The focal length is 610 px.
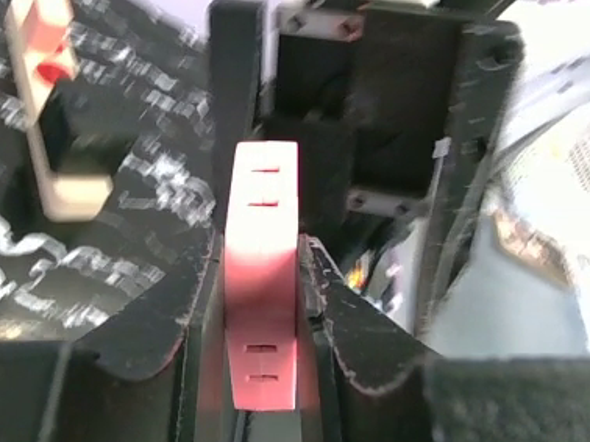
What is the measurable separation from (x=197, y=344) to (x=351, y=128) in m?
0.16

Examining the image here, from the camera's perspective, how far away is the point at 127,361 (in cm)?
7.2

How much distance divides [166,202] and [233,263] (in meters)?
0.46

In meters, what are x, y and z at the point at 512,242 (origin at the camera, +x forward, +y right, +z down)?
(0.898, 0.315, 0.030)

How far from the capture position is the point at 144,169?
1.922 feet

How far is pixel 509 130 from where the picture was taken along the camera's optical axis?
0.53 meters

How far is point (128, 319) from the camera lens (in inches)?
3.56

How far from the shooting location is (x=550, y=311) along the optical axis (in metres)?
0.86

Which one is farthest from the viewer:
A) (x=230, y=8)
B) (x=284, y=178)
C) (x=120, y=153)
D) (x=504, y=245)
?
(x=504, y=245)

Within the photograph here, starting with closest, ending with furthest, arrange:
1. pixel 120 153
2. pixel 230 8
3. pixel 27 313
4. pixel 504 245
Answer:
pixel 230 8 → pixel 27 313 → pixel 120 153 → pixel 504 245

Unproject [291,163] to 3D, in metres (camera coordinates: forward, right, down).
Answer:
(0.156, -0.001, -0.015)

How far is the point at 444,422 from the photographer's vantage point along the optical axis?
3.9 centimetres

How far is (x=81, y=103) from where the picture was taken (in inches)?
18.04

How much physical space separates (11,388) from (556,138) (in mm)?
1237

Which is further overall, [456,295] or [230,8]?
[456,295]

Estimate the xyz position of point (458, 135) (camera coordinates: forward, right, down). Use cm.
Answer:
(20.8, 5.5, -2.9)

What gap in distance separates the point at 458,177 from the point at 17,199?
39.6cm

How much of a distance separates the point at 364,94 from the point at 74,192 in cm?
33.8

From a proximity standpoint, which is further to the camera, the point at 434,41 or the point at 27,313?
the point at 27,313

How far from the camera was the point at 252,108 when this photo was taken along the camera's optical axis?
21.8cm

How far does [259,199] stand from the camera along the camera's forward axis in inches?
5.71

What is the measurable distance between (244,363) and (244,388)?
0.037ft

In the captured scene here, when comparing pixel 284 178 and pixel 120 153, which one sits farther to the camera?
pixel 120 153
